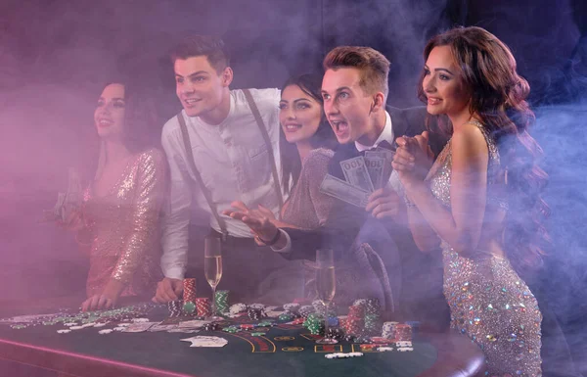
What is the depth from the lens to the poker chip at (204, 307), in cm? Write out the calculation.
Opposite edges: (203, 297), (203, 317)
True size across the view ≈ 8.0 cm
Size in pixels = 317 − 297 = 20 px
Focal length ≈ 610 px
Distance from the camera = focal length × true size ÷ size in pixels = 610 × 8.0 ÷ 20 = 244.0 cm
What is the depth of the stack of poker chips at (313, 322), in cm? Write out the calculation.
Opposite edges: (313, 312), (313, 334)
True size across the view ≈ 7.4 cm
Size in pixels = 334 − 312 = 22 px
Distance from the camera = focal length × true size ÷ size in pixels = 610 × 7.4 ÷ 22 = 205.2 cm
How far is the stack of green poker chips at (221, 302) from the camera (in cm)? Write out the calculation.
Opposite edges: (221, 289), (222, 314)
True size across the view ≈ 10.0 cm
Size in pixels = √((222 − 221)² + (314 − 289)²) = 25 px
Distance from the camera = focal length × true size ÷ size in pixels = 610 × 10.0 ÷ 25 = 244.0 cm
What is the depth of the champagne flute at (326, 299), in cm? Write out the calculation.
Opposite edges: (324, 248), (328, 344)
True size across the view ≈ 32.1 cm
Size in pixels = √((328 − 324)² + (344 − 248)²) = 96 px
Distance from the camera = focal length × true size ÷ size in pixels = 610 × 32.1 ÷ 96 = 204.0 cm
